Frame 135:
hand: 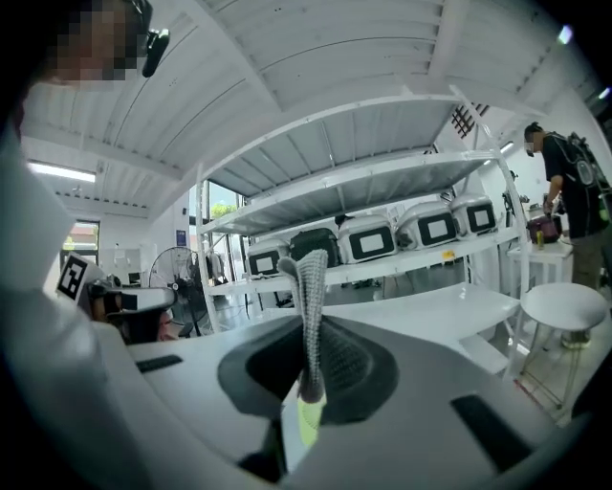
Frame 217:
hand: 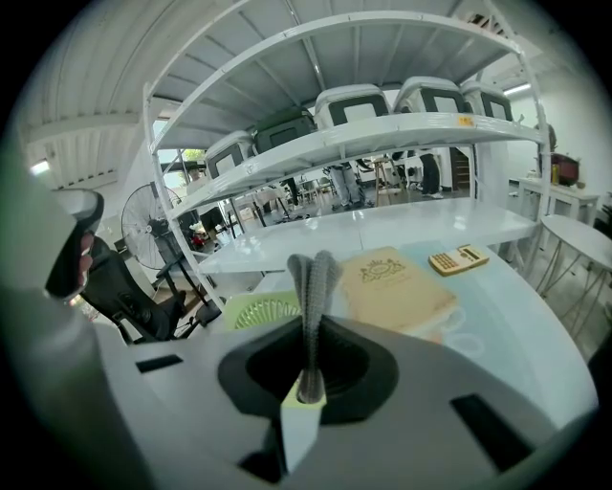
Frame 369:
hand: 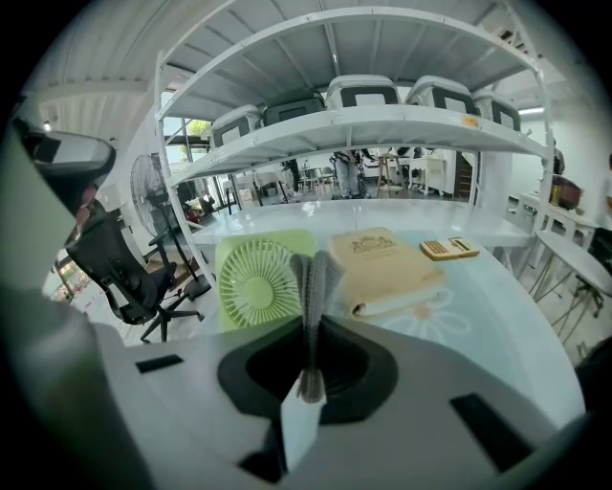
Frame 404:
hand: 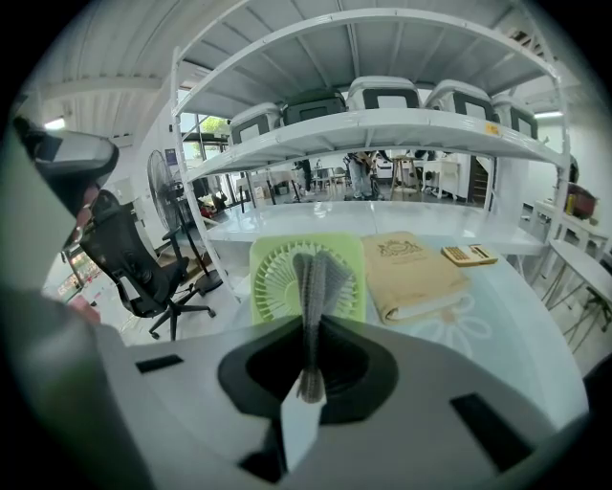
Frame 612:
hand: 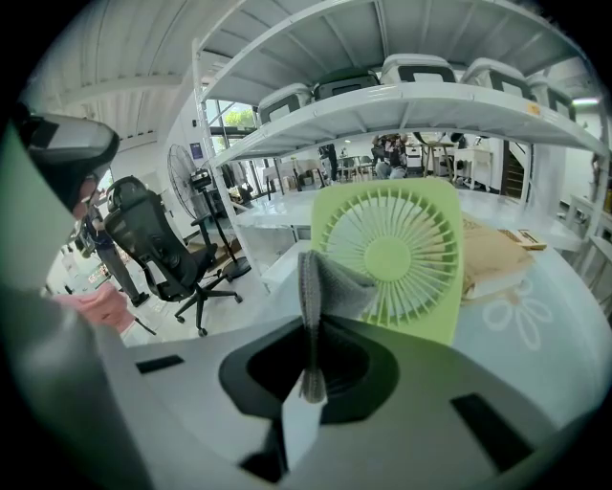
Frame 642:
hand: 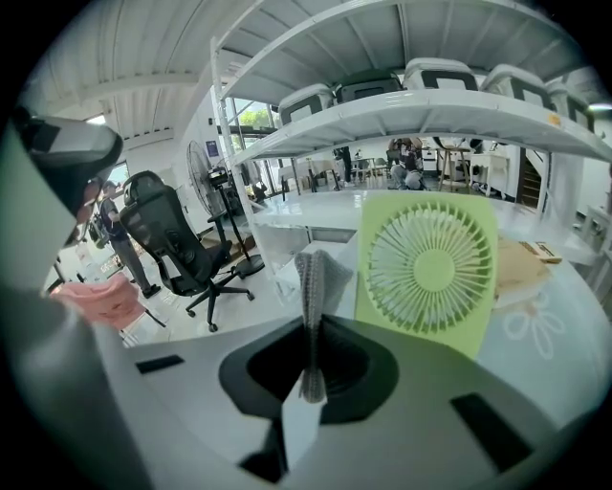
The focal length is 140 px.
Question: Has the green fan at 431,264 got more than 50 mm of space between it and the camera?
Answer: yes

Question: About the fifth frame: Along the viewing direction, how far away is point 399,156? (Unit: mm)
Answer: The camera is 2114 mm from point 399,156.

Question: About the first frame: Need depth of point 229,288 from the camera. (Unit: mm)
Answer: About 761 mm.

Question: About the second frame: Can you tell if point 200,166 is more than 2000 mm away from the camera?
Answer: yes

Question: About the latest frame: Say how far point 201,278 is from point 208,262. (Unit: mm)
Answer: Around 122 mm.

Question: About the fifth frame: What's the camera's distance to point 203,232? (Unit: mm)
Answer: Roughly 920 mm.

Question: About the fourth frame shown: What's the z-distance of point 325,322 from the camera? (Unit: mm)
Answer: It's about 92 mm away.

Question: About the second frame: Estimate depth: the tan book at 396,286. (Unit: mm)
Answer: I'd say 227 mm.

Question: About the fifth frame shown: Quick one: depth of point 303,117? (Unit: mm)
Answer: Roughly 382 mm from the viewpoint.

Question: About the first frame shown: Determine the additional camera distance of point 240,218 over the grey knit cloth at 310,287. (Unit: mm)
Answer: About 681 mm further away.

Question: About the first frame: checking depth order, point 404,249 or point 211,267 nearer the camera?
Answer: The nearer one is point 404,249.

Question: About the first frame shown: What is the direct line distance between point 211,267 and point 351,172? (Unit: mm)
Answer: ~4515 mm

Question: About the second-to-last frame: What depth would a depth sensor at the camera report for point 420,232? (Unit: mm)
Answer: About 96 mm.

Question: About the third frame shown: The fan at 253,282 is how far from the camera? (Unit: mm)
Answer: It's about 149 mm away.

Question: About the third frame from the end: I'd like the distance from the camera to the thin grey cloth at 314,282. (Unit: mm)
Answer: I'd say 101 mm.

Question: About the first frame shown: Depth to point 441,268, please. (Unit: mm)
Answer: It's 2500 mm away.

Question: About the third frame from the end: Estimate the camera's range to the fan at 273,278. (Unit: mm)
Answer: I'd estimate 157 mm.

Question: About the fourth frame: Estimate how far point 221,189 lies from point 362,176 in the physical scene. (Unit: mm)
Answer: Just about 3800 mm.

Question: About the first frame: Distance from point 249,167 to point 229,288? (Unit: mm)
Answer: They're about 888 mm apart.

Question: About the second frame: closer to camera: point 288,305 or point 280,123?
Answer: Point 288,305 is nearer the lens.

